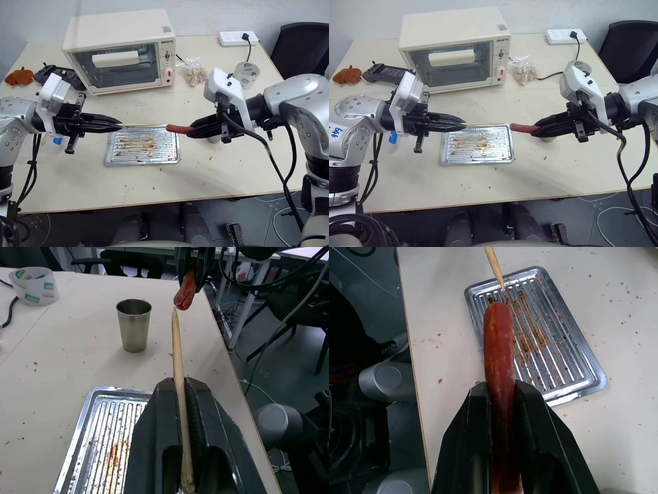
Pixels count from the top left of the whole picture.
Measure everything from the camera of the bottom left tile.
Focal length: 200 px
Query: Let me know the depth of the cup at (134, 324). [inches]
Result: 13.5
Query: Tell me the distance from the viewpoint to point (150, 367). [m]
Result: 0.357
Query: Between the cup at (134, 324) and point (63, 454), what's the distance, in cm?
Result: 21.7
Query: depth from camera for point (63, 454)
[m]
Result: 0.233
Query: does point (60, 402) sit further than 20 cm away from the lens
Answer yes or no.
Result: yes
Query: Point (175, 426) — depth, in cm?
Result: 6.2
